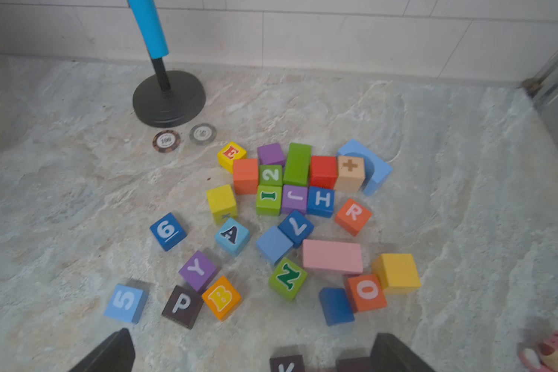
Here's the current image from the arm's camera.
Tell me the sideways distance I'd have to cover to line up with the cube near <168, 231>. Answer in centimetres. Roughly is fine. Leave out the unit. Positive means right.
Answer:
-10
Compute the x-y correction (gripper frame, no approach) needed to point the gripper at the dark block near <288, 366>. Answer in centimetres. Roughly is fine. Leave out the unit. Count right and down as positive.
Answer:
3, 13
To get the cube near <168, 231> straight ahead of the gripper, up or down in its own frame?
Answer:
down
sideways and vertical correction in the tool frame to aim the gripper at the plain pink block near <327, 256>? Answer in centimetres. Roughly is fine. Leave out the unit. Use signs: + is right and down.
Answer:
8, 8
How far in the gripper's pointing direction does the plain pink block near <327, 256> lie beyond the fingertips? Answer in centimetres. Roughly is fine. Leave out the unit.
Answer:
15
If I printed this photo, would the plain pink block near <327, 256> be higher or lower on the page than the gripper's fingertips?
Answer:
higher
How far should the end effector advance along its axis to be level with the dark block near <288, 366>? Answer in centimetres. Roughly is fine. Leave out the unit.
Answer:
7
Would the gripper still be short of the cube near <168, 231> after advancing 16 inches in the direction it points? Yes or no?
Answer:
no
